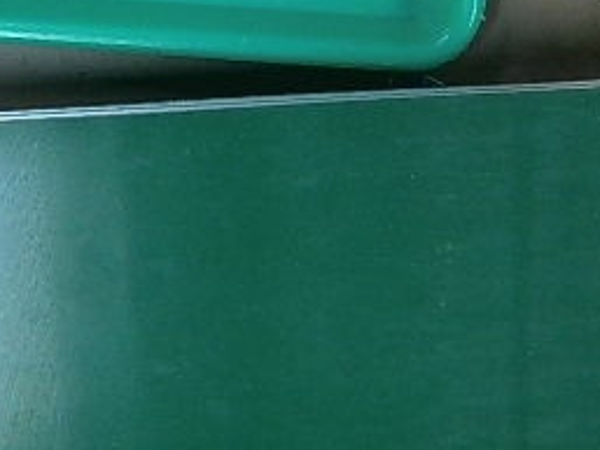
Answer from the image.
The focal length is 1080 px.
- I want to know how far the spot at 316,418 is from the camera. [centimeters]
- 44.1 centimeters
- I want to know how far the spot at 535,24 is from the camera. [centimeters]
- 47.4 centimeters
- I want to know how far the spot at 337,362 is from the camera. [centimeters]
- 43.6 centimeters
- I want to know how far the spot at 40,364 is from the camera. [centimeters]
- 43.7 centimeters
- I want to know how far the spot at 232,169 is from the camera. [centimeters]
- 41.7 centimeters
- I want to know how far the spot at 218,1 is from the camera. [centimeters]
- 46.9 centimeters
